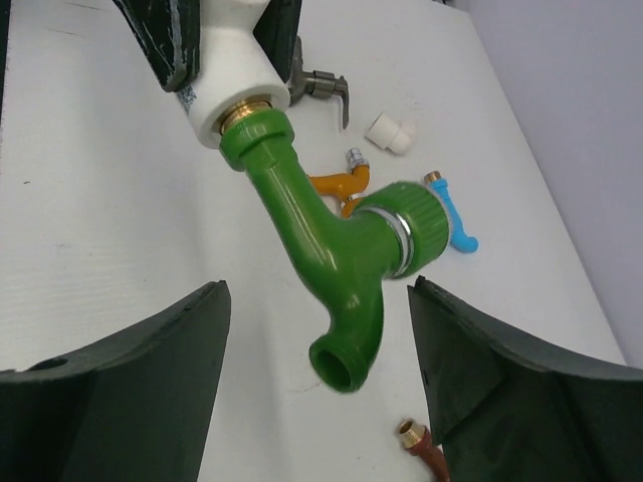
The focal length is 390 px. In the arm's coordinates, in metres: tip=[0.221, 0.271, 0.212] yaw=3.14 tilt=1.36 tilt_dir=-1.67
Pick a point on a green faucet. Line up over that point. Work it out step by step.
Green faucet: at (396, 231)
Spot straight below the gripper: (318, 292)
Error right in the image ~ 0.018 m
Error up in the image ~ 0.017 m
Image right, in the arm's axes = (cos(yaw), sin(yaw)) = (cos(3.14), sin(3.14)) = (-1.000, 0.002)
Image up, in the arm's axes = (-sin(yaw), cos(yaw)) = (-0.002, -1.000)
Move = error right * image right + error up * image up = 0.018 * (-1.000, 0.002) + 0.017 * (-0.002, -1.000) = (-0.018, -0.017) m
Target = tip + move = (0.221, 0.271) + (-0.018, -0.017) = (0.203, 0.254) m
Length of the move = sqrt((-0.018)**2 + (-0.017)**2) = 0.025 m
Lined up already (within 0.02 m)? 0.025 >= 0.02, so no
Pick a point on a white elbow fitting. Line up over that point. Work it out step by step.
White elbow fitting: at (237, 72)
Spot straight below the gripper: (318, 292)
Error right in the image ~ -0.046 m
Error up in the image ~ 0.057 m
Image right, in the arm's axes = (cos(yaw), sin(yaw)) = (cos(3.14), sin(3.14)) = (-1.000, 0.002)
Image up, in the arm's axes = (-sin(yaw), cos(yaw)) = (-0.002, -1.000)
Move = error right * image right + error up * image up = -0.046 * (-1.000, 0.002) + 0.057 * (-0.002, -1.000) = (0.046, -0.057) m
Target = tip + move = (0.221, 0.271) + (0.046, -0.057) = (0.267, 0.214) m
Length of the move = sqrt(0.046**2 + (-0.057)**2) = 0.073 m
Lined up already (within 0.02 m)? 0.073 >= 0.02, so no
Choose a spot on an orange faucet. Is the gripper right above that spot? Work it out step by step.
Orange faucet: at (345, 185)
Spot straight below the gripper: (318, 292)
Error right in the image ~ 0.106 m
Error up in the image ~ 0.189 m
Image right, in the arm's axes = (cos(yaw), sin(yaw)) = (cos(3.14), sin(3.14)) = (-1.000, 0.002)
Image up, in the arm's axes = (-sin(yaw), cos(yaw)) = (-0.002, -1.000)
Move = error right * image right + error up * image up = 0.106 * (-1.000, 0.002) + 0.189 * (-0.002, -1.000) = (-0.106, -0.189) m
Target = tip + move = (0.221, 0.271) + (-0.106, -0.189) = (0.115, 0.082) m
Length of the move = sqrt((-0.106)**2 + (-0.189)**2) = 0.217 m
Lined up (within 0.02 m)? 0.217 >= 0.02, so no
